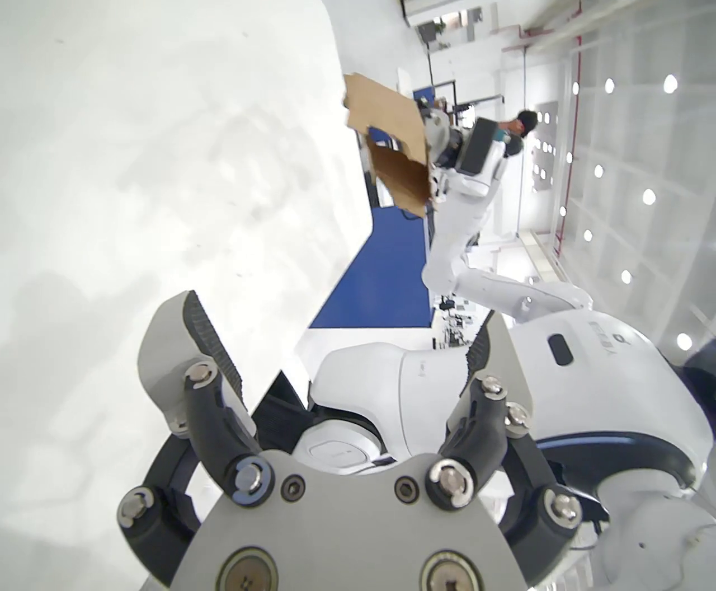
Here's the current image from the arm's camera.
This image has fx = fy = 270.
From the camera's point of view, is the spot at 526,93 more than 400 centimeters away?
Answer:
Yes.
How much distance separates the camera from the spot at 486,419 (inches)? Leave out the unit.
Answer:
3.0
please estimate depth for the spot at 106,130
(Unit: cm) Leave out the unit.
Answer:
20.8
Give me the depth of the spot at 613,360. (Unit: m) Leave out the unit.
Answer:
0.345
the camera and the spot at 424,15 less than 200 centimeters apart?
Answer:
No.
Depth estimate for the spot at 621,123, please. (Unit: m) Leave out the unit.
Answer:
4.523
